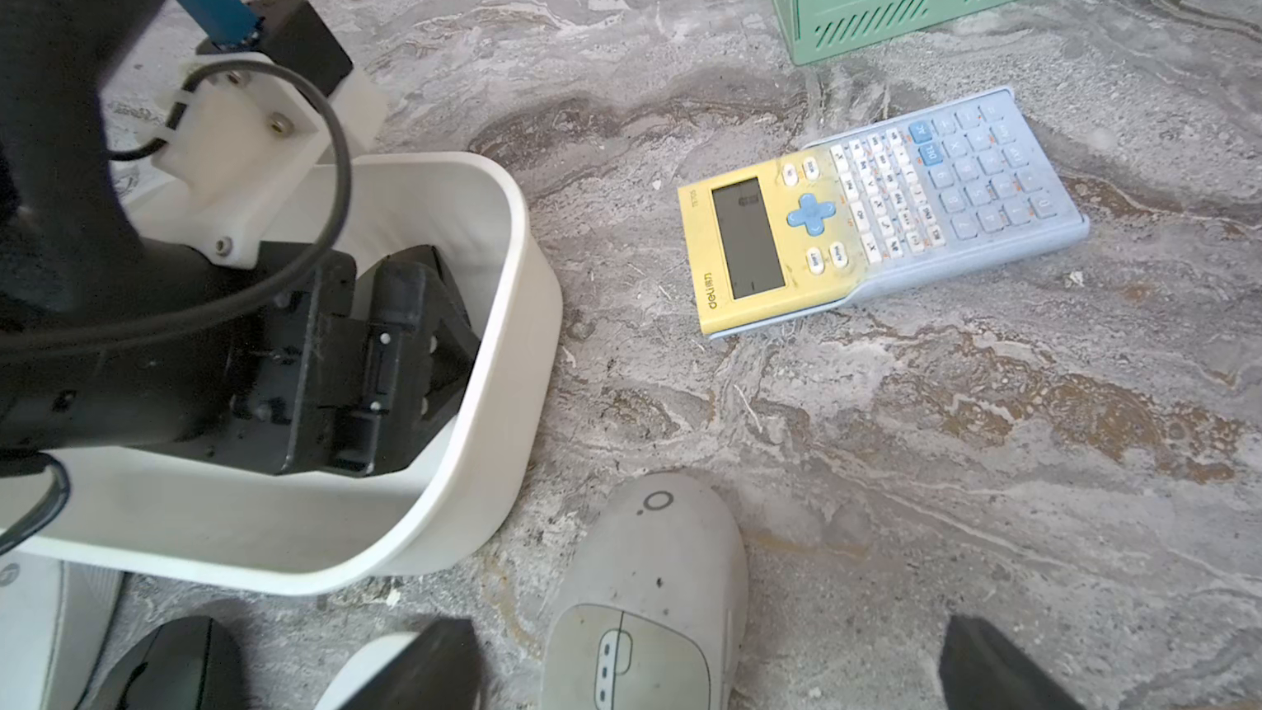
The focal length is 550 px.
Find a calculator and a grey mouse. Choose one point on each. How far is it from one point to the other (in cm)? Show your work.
Calculator: pixel (912, 202), depth ≈ 24.6 cm
Grey mouse: pixel (649, 621), depth ≈ 17.5 cm
Difference across the image ≈ 17.6 cm
Depth difference = 24.6 - 17.5 = 7.1 cm
Total distance = √(difference across the image² + depth difference²) = √(17.6² + 7.1²) = 19.0 cm
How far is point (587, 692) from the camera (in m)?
0.173
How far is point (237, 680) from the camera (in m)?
0.229
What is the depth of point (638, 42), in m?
0.355
